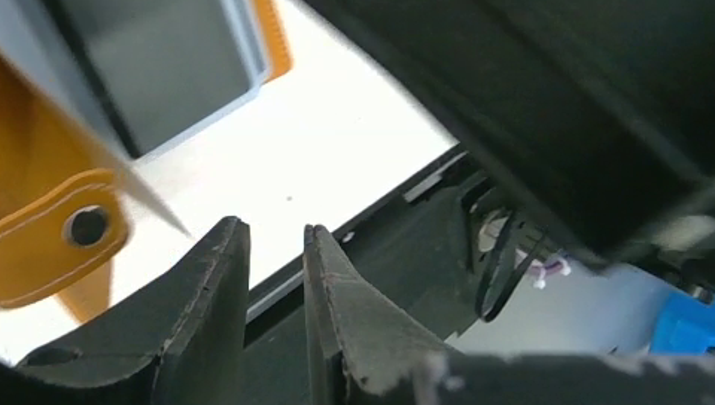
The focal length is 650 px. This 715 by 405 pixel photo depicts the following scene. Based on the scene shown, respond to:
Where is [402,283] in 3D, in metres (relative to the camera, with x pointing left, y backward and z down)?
(-0.027, -0.404, 0.049)

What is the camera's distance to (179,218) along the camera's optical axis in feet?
0.871

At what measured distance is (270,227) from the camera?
30.4 cm

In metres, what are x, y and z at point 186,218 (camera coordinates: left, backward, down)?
(0.073, -0.268, 0.007)

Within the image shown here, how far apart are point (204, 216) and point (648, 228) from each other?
0.630ft

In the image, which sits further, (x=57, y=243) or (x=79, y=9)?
(x=79, y=9)

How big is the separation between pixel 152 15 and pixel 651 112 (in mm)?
160

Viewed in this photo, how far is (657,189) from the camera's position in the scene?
0.398ft

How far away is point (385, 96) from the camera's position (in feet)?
1.039

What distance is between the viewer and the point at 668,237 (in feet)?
0.416

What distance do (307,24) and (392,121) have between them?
8.2cm

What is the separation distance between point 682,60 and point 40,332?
0.235 m

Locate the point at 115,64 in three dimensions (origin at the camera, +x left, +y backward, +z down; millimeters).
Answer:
(82, -209, -46)

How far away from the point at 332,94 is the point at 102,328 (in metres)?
0.221

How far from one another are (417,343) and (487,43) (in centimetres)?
6.1

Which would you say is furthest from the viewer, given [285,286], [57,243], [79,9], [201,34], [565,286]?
[565,286]

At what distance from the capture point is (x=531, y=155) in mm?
126

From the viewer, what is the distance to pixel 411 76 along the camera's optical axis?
124mm

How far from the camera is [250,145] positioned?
0.898 ft

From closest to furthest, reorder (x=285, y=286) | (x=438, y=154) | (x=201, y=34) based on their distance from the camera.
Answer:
1. (x=201, y=34)
2. (x=285, y=286)
3. (x=438, y=154)

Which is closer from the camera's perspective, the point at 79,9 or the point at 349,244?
the point at 79,9

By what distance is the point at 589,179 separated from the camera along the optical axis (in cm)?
12.4

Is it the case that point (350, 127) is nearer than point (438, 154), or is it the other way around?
point (350, 127)
